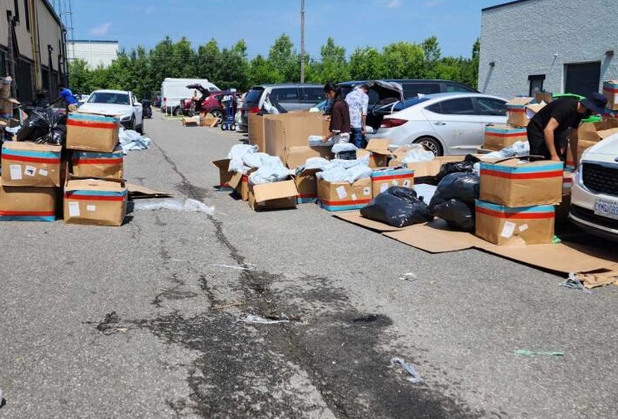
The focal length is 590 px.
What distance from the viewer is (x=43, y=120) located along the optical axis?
864cm

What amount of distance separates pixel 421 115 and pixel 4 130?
8.33 m

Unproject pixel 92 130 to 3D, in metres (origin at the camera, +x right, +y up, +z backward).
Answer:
(-2.97, 1.08, -8.05)

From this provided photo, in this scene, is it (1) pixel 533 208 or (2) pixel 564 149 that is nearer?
(1) pixel 533 208

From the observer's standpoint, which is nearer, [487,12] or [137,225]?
[137,225]

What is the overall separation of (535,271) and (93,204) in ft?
17.8

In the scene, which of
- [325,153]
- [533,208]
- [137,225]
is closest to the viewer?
[533,208]

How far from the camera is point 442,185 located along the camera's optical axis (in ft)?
25.3

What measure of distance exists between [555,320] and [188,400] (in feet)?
9.68

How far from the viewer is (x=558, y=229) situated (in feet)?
24.9

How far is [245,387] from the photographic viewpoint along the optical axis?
3567 millimetres

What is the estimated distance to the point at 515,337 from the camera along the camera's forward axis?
4370mm

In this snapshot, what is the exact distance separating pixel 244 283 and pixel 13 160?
4.12 metres

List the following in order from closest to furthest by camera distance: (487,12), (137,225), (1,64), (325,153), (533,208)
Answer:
(533,208)
(137,225)
(325,153)
(1,64)
(487,12)

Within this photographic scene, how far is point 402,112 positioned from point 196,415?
9.80 m

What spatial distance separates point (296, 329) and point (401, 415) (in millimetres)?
1351

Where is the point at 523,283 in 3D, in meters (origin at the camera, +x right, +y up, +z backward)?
(2.01, -0.70, -5.58)

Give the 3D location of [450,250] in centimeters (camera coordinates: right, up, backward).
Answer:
(159, -46, -667)

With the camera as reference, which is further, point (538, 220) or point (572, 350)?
point (538, 220)

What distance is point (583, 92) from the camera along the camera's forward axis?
845 inches

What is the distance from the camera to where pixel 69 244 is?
268 inches

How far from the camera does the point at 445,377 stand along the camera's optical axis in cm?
374

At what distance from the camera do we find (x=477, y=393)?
355 centimetres
